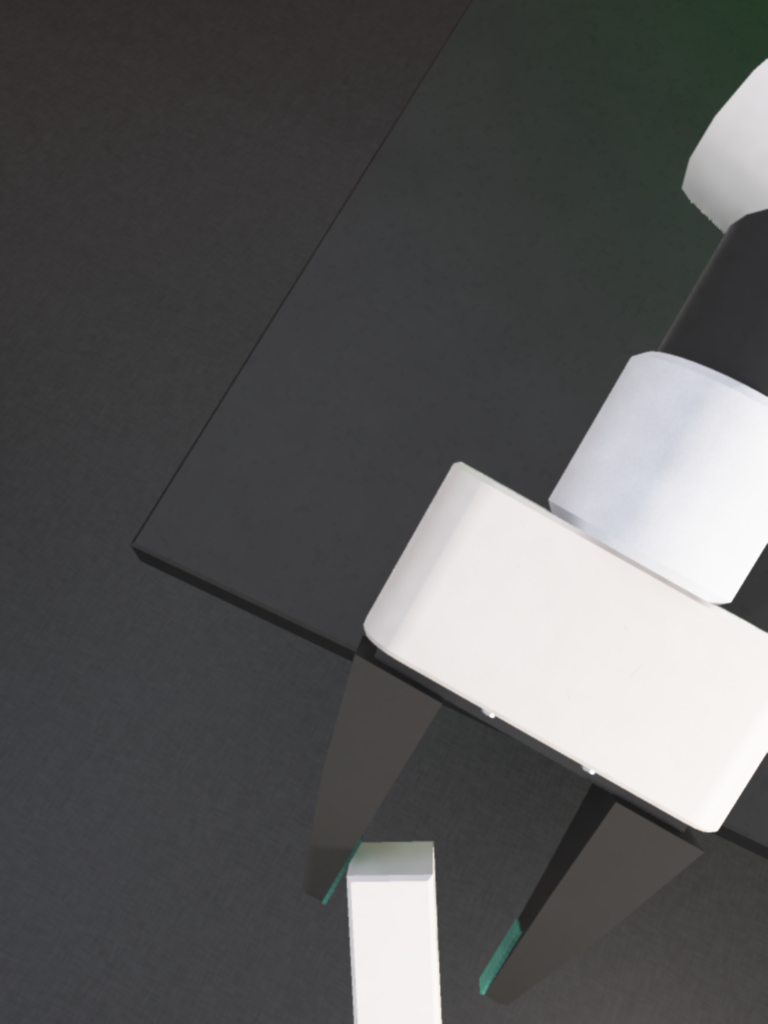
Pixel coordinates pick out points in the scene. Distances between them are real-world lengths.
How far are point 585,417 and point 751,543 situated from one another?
0.913ft

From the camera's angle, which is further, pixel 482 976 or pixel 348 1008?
pixel 348 1008

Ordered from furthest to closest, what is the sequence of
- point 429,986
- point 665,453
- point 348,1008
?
1. point 348,1008
2. point 429,986
3. point 665,453

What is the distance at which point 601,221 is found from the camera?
1.912ft

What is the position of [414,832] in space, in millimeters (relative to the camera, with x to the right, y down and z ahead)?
(39, 406, 1154)

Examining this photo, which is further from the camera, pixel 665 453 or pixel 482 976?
pixel 482 976

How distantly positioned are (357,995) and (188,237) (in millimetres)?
1395

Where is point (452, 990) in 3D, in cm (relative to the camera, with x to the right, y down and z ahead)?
(8.2, 57.0, 108.7)

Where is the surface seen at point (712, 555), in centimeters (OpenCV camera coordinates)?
(9.1, 1.2, 25.2)

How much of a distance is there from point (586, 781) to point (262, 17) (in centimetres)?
145.9

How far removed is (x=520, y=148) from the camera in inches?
23.81

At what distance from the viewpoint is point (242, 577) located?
485 millimetres

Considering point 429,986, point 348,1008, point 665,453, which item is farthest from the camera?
point 348,1008

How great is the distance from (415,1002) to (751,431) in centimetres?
19.9

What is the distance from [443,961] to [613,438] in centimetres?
100.7

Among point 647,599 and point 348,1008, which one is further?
point 348,1008

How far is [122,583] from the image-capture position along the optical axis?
1271 millimetres

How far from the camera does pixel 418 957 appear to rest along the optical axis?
28.2 cm

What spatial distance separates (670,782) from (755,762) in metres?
0.026

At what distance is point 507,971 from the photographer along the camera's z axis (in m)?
0.289

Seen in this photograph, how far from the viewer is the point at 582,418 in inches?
20.76

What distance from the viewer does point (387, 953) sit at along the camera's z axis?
28.3 centimetres

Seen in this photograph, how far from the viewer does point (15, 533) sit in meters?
1.296
